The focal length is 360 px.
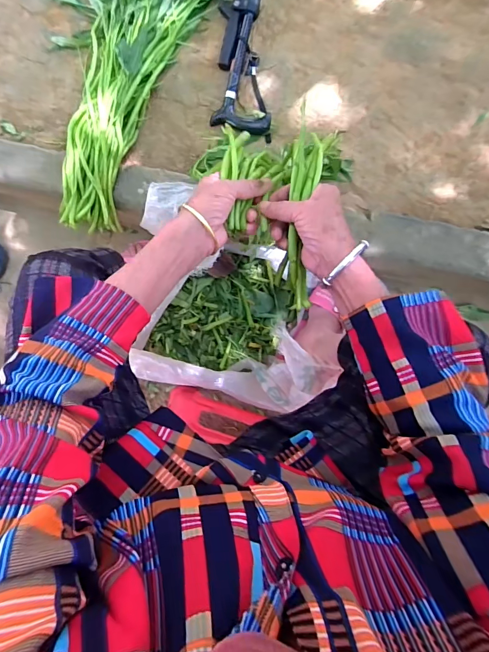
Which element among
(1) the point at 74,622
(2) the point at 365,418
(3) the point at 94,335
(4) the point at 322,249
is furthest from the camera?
(2) the point at 365,418

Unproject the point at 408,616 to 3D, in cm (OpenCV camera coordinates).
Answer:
(9.6, 17.1, 22.4)

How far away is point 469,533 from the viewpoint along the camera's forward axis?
270 millimetres

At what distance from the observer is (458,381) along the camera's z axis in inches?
13.19

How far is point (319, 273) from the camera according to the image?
36.9 centimetres

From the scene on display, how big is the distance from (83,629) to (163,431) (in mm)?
186

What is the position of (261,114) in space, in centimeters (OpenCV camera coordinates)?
(3.2, -41.7, 71.2)

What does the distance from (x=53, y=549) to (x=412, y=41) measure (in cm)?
98.1

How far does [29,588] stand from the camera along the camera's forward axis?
17.9 cm

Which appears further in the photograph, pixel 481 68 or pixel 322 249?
pixel 481 68

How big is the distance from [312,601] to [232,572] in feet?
0.151

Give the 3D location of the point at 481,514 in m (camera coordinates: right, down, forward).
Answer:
(0.169, 0.135, 0.276)

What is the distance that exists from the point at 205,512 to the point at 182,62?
2.661ft

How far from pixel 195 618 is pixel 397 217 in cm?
69.2

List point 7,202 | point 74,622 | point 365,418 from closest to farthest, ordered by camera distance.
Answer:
point 74,622, point 365,418, point 7,202

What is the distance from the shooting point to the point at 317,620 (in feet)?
0.639

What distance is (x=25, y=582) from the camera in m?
0.179

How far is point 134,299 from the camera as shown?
32.3 centimetres

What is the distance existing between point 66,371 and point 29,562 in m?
0.141

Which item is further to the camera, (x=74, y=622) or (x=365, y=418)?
(x=365, y=418)

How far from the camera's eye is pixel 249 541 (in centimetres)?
24.1

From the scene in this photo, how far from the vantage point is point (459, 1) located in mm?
724
